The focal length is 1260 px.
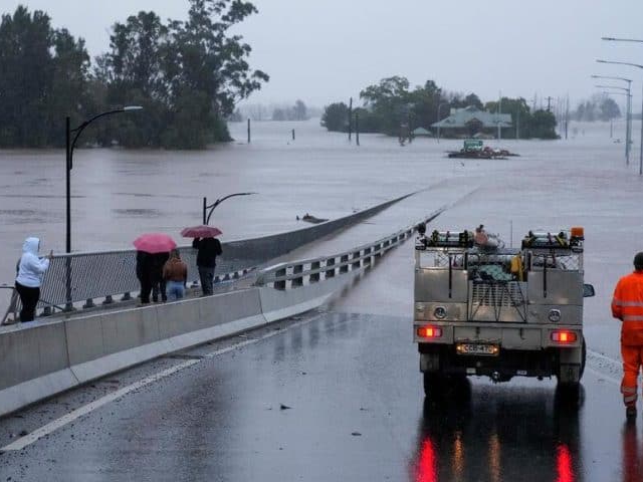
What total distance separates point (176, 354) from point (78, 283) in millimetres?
8785

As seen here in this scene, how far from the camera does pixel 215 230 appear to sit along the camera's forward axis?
28965 mm

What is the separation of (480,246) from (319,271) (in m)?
15.0

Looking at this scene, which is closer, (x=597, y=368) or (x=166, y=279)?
(x=597, y=368)

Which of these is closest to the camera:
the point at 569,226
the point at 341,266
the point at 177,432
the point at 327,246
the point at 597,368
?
the point at 177,432

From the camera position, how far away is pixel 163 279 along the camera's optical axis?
82.0ft

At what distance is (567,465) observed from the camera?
34.6ft

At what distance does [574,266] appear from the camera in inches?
532

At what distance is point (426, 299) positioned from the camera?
524 inches

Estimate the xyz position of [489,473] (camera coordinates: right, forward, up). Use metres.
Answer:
(1.36, 10.17, -1.88)

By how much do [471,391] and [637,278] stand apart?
2.81m

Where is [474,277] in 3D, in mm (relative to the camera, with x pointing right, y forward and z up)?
(1617, 13250, -387)

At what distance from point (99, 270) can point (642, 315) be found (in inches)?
637

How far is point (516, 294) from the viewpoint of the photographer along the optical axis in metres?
13.1

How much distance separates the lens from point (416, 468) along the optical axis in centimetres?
1030

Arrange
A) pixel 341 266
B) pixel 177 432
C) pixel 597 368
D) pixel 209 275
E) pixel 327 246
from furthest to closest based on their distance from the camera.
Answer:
pixel 327 246
pixel 341 266
pixel 209 275
pixel 597 368
pixel 177 432

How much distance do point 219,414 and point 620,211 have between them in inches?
2306

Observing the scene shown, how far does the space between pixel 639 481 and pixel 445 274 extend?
12.6 ft

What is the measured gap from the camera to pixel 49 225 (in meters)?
66.5

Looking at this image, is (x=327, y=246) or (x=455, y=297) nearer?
(x=455, y=297)

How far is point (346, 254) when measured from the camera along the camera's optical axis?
112ft

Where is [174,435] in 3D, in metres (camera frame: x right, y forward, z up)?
(-1.35, 11.56, -1.79)

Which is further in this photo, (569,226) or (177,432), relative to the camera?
(569,226)
